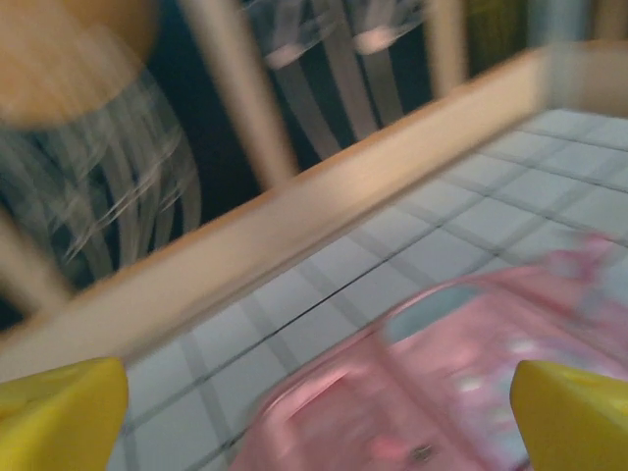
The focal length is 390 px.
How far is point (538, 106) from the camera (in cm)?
80.7
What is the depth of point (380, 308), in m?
0.489
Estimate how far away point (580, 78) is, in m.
0.741
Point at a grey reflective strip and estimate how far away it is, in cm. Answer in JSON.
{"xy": [290, 78], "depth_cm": 53.5}
